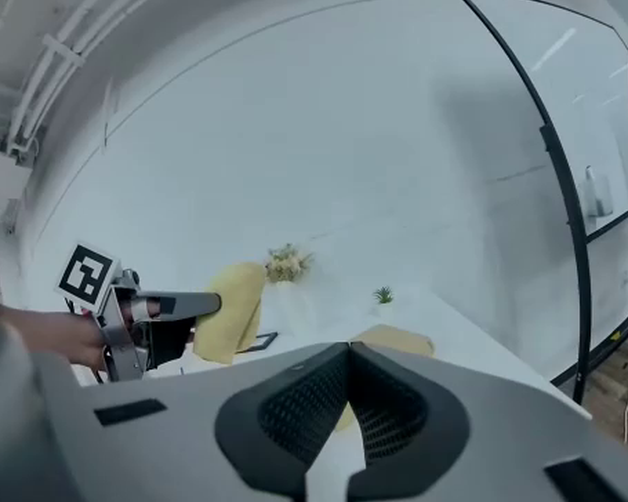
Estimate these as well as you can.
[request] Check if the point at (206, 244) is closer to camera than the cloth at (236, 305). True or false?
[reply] false
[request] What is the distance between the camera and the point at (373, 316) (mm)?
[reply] 660 mm
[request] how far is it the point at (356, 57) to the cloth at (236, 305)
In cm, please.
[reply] 101.7 cm
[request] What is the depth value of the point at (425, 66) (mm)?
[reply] 606 mm
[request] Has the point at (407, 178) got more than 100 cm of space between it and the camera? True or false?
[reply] false
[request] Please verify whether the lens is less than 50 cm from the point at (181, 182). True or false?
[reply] false
